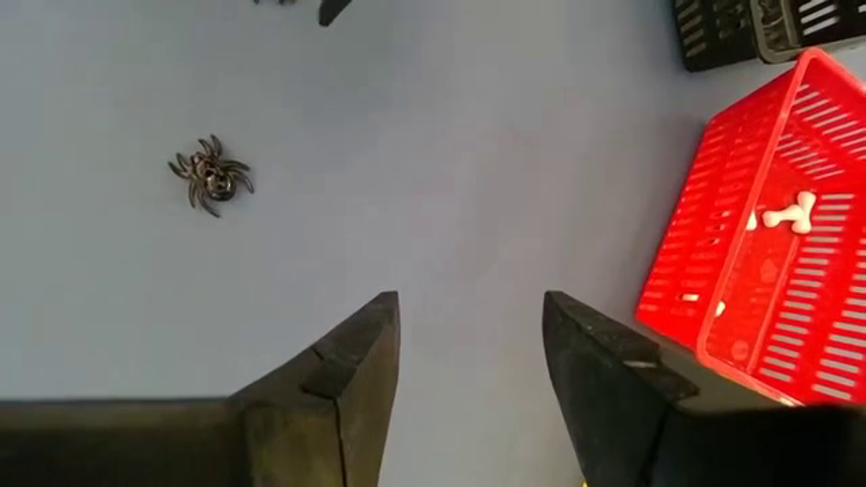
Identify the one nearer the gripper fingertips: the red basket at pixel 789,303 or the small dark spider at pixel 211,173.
small dark spider
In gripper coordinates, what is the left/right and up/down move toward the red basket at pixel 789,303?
right: 19.7 cm, down: 6.6 cm
